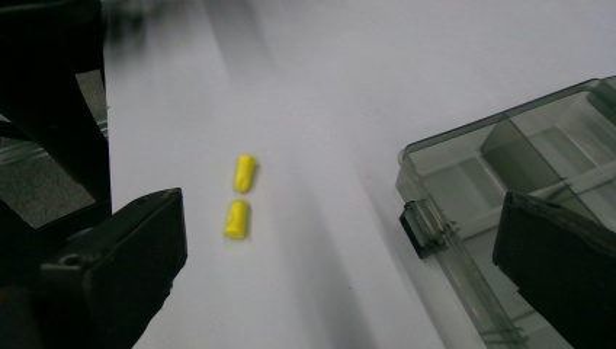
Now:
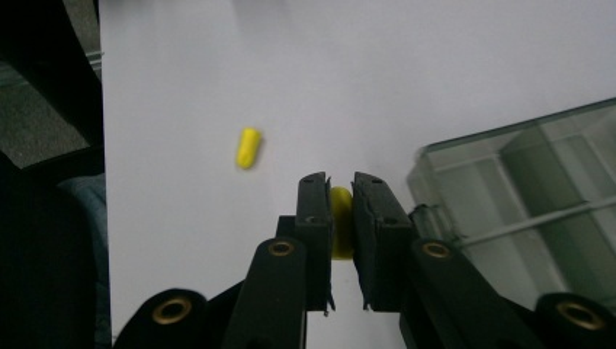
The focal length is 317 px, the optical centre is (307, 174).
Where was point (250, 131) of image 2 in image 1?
[245, 157]
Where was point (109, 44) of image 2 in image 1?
[114, 98]
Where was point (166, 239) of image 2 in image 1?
hidden
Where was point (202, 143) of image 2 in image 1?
[201, 174]
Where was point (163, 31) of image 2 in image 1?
[162, 82]
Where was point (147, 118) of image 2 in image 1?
[149, 157]
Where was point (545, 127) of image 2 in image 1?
[517, 120]
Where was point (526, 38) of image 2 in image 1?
[490, 51]
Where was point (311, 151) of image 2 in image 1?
[304, 170]
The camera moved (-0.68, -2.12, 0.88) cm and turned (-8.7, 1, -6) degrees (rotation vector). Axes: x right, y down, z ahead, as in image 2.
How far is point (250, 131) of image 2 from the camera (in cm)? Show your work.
Match in image 1: (245, 157)
Lens distortion: small
Corrected for the turn = (245, 157) rotated by (8.7, -1, 6) degrees = (243, 101)
Disparity in y = 101 - 131 = -30 px
Pixels from centre = 101 - 174 = -73 px
Depth = (focal length * move down - pixels from centre * move ahead) / disparity = (317 * (-2.12) - (-73) * 0.88) / (-30) = (-672.04 - (-64.24)) / (-30) = -607.8 / (-30) = 20.3 cm
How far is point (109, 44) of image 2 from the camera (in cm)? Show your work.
Match in image 1: (114, 98)
Lens distortion: small
Corrected for the turn = (114, 98) rotated by (8.7, -1, 6) degrees = (108, 22)
Disparity in y = 22 - 44 = -22 px
Pixels from centre = 22 - 174 = -152 px
Depth = (focal length * move down - pixels from centre * move ahead) / disparity = (317 * (-2.12) - (-152) * 0.88) / (-22) = (-672.04 - (-133.76)) / (-22) = -538.28 / (-22) = 24.5 cm
